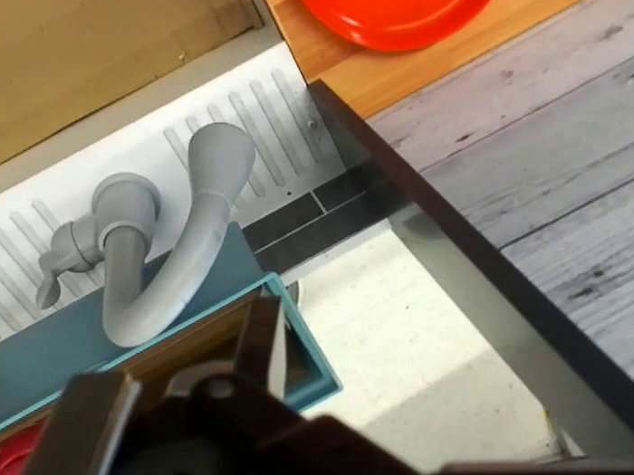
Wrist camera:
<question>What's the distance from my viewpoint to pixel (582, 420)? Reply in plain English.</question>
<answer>212 millimetres from the camera.</answer>
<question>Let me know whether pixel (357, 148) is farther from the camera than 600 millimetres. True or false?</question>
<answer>false</answer>
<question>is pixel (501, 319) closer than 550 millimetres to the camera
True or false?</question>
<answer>true</answer>
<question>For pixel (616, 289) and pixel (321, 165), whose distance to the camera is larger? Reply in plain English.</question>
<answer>Pixel (321, 165) sits farther back.</answer>
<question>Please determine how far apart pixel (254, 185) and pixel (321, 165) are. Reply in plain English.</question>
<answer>Around 55 millimetres, point to point.</answer>
